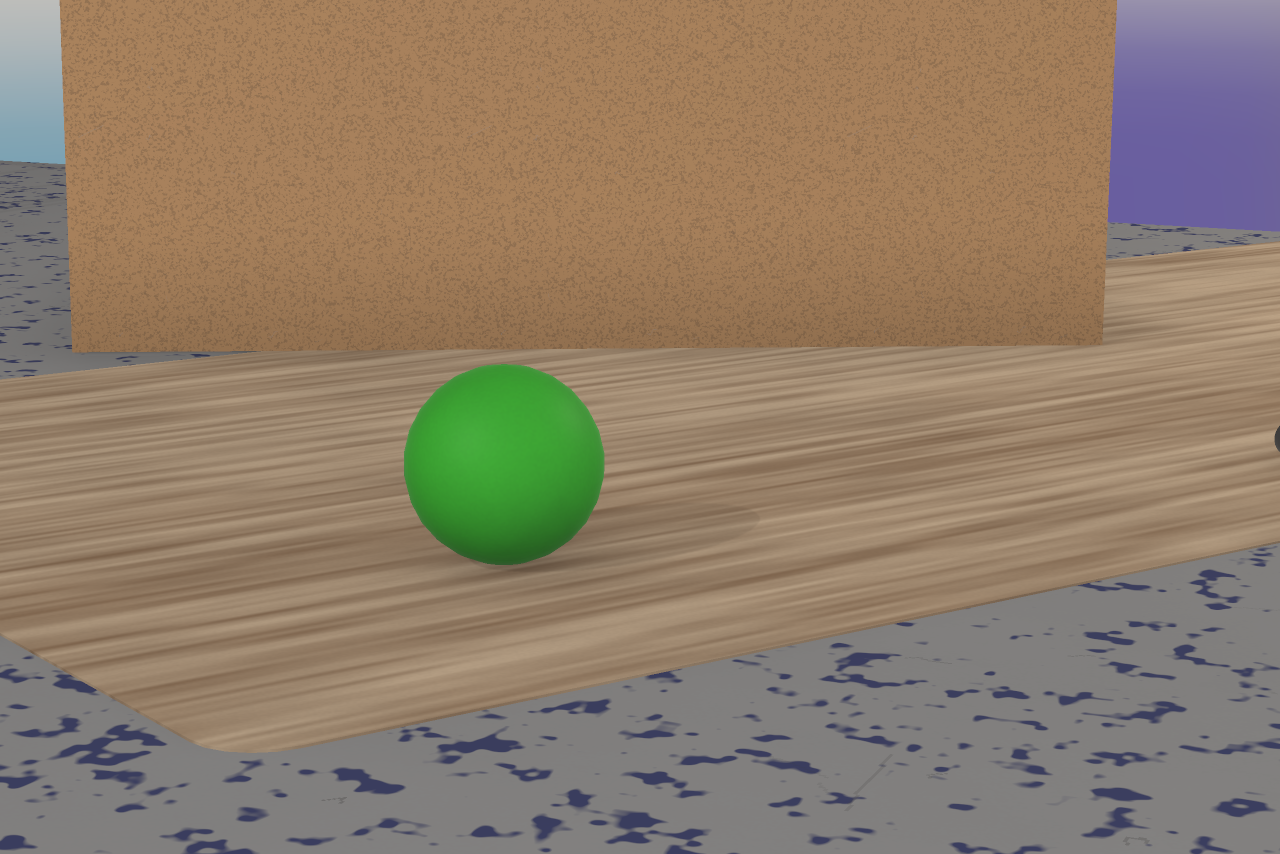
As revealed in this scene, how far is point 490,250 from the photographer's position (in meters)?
0.755

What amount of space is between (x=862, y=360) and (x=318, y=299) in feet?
0.514

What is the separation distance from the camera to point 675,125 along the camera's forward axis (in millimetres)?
752

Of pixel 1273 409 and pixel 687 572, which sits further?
pixel 1273 409

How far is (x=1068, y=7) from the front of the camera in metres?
0.755

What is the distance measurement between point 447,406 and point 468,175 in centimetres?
25.7

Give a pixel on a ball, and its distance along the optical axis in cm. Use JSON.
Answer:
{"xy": [504, 464], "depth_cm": 49.5}

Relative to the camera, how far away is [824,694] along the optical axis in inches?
17.18

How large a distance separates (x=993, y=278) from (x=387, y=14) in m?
0.191

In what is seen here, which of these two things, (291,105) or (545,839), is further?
(291,105)

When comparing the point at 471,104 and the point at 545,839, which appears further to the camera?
the point at 471,104

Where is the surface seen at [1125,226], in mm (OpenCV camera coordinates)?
(196, -81, 1059)

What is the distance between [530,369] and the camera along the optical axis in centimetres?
51.1

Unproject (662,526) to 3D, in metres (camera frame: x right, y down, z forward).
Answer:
(0.005, 0.021, 0.549)

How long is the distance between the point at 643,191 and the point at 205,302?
0.425 ft

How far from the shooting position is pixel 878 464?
61.1 cm

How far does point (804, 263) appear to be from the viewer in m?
0.763

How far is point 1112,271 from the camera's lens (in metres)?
0.928
